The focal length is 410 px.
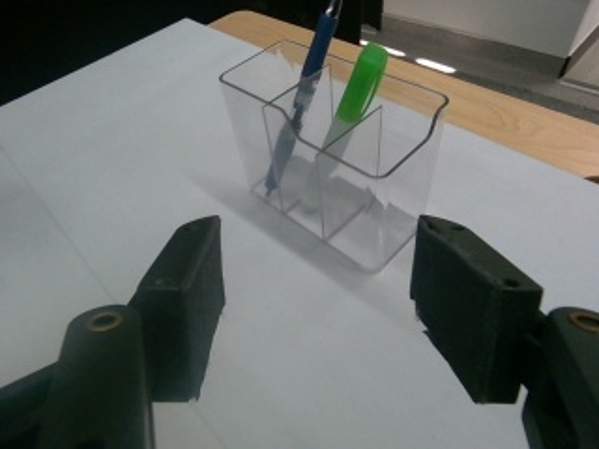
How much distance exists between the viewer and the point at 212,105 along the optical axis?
41.7cm

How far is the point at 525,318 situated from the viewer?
0.236 feet

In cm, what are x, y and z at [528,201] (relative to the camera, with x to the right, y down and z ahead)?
(16.2, -1.7, 29.5)

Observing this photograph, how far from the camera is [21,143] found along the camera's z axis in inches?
16.06

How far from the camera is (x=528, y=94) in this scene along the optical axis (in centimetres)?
143.1

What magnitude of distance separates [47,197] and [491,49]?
1.669 meters

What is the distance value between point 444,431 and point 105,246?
0.257 metres

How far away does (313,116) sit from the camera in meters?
0.272

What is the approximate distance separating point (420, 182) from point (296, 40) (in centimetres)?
37.8

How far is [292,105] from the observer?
0.830ft

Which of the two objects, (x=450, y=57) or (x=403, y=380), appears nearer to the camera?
(x=403, y=380)

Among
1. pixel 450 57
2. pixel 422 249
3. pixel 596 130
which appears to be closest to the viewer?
pixel 422 249

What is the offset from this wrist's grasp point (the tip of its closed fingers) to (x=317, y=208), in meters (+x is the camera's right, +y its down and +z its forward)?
(0.007, -0.017, 0.150)

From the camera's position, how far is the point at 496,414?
206mm

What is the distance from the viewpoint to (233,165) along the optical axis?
351mm

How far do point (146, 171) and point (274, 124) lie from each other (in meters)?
0.172

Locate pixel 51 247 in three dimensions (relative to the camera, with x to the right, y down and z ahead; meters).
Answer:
(-0.194, 0.018, 0.309)

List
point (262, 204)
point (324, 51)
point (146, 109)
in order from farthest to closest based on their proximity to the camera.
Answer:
point (146, 109)
point (262, 204)
point (324, 51)

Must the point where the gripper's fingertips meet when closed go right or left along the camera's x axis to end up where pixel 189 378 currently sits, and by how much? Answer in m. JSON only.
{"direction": "left", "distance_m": 0.024}

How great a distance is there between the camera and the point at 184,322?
0.071 meters

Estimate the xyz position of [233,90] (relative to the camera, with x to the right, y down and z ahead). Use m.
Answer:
(-0.041, -0.082, 0.246)

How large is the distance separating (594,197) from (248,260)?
0.246 m

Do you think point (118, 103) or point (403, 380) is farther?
point (118, 103)

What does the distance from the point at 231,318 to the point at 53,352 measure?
115 millimetres

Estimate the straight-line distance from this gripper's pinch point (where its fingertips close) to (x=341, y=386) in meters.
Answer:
0.137

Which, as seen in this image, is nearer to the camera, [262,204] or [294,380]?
[294,380]

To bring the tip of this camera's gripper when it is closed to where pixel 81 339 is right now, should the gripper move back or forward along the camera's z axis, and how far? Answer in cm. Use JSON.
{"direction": "back", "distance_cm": 5.2}
